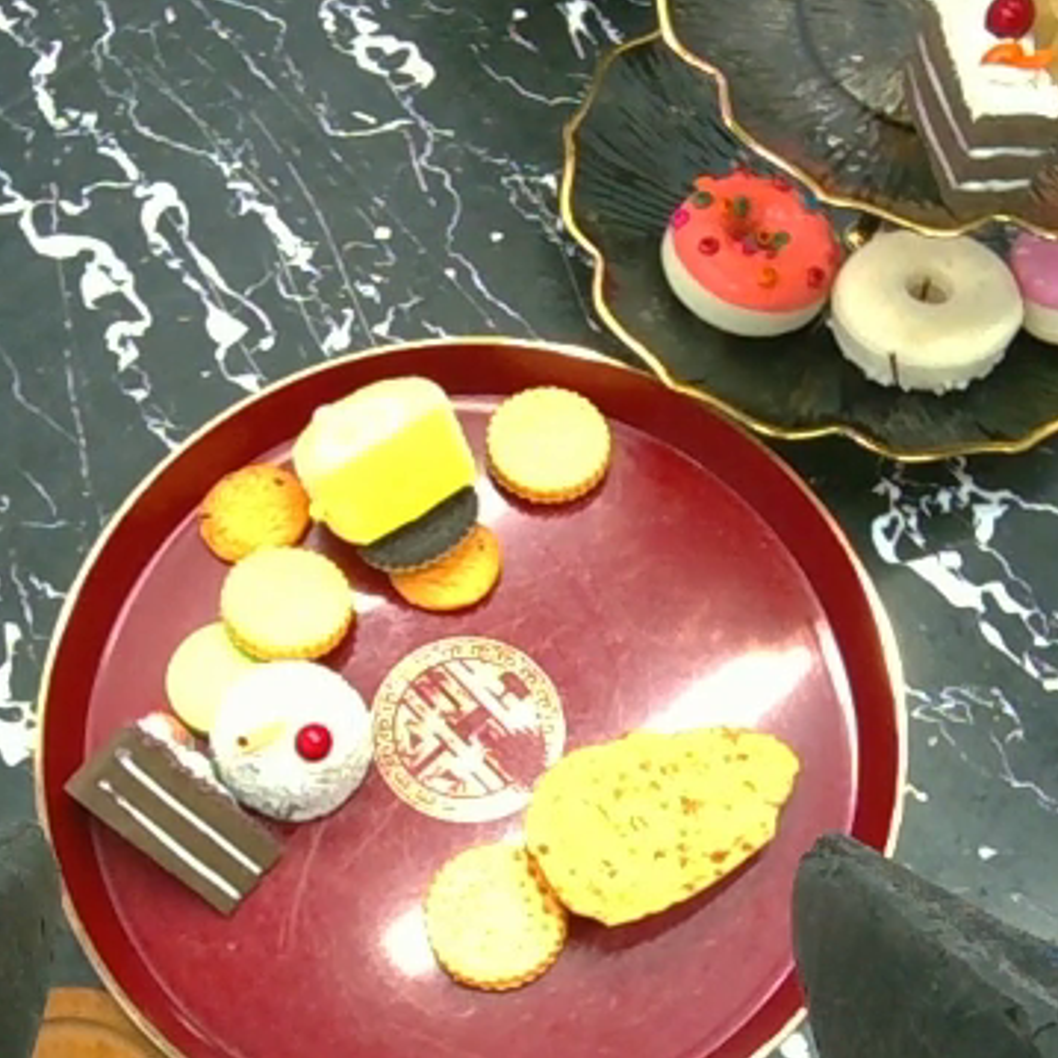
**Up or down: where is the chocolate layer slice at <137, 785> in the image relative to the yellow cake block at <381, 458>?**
Down

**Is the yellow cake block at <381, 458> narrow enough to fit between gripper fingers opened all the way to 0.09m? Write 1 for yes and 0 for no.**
1

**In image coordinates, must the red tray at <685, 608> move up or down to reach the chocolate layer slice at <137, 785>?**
Down

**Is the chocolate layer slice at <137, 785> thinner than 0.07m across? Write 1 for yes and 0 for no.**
1

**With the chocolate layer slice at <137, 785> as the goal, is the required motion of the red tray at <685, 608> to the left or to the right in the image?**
Left

